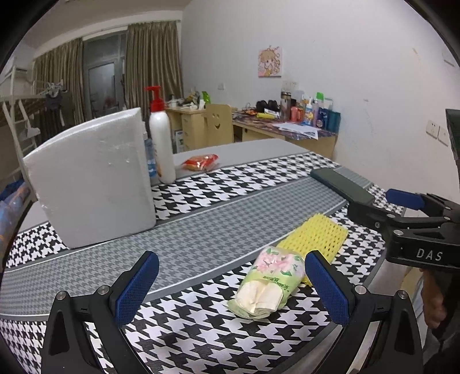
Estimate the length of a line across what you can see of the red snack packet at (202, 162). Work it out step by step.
True size: about 7.9 cm
Edges: (182, 166), (216, 161)
Apparent size = sqrt((216 - 182)^2 + (166 - 161)^2) = 34 px
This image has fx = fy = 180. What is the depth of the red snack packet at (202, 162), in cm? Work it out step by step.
Depth = focal length * true size / apparent size = 180 * 7.9 / 34 = 41.8 cm
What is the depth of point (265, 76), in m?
1.31
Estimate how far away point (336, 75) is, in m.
0.80
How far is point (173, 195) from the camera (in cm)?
31.2
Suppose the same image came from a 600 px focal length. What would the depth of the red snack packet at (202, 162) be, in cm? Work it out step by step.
Depth = focal length * true size / apparent size = 600 * 7.9 / 34 = 139.4 cm
